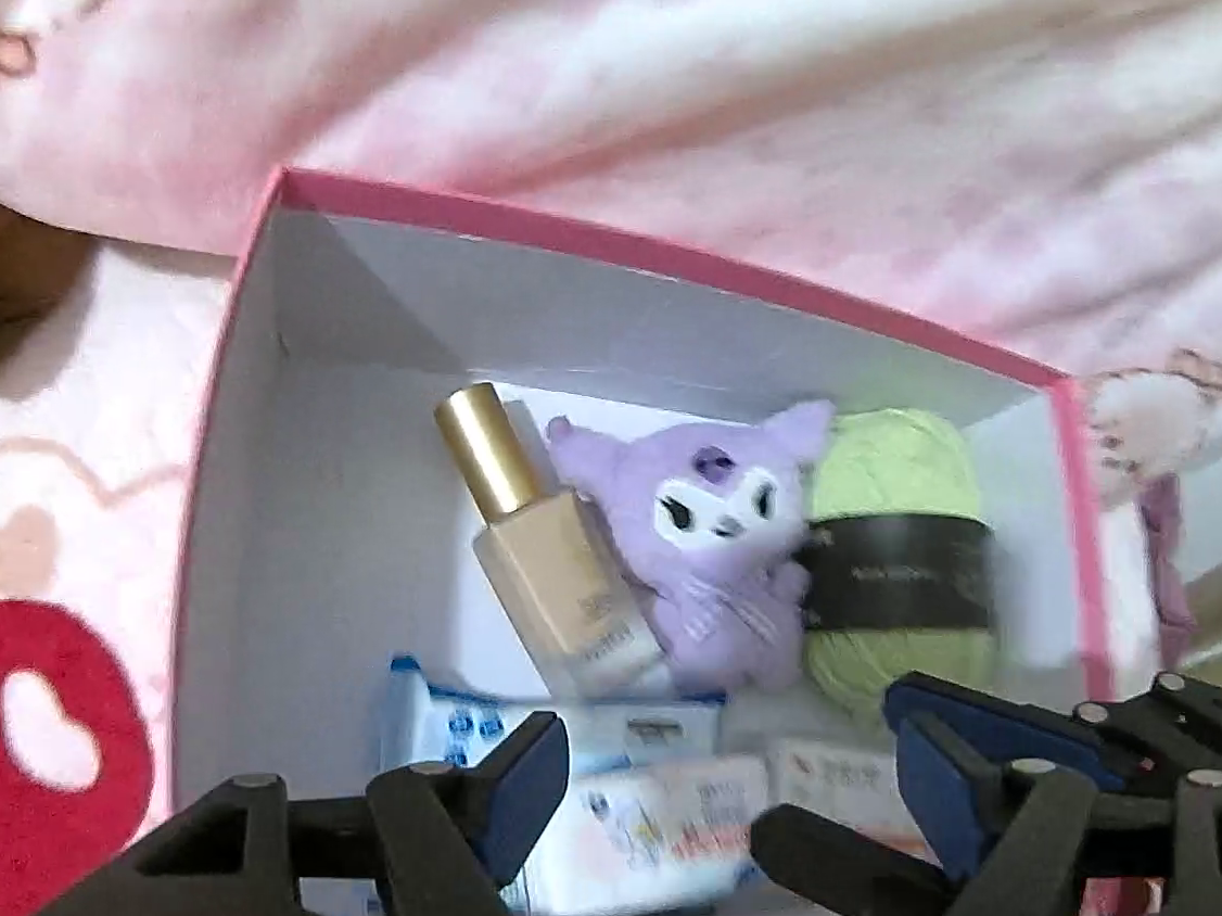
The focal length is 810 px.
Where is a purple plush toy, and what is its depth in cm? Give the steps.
Pixel: (701, 504)
Opposite edges: (690, 423), (707, 690)
Apparent size = √((707 - 690)² + (690 - 423)²) = 268 px
Actual size ≈ 9.7 cm
Depth = focal length · actual size / apparent size = 810 · 9.7 / 268 = 29.3 cm
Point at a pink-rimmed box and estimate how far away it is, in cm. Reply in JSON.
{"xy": [327, 558], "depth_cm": 24.7}
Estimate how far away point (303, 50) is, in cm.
15.9
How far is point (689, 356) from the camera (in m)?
0.27
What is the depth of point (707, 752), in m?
0.28
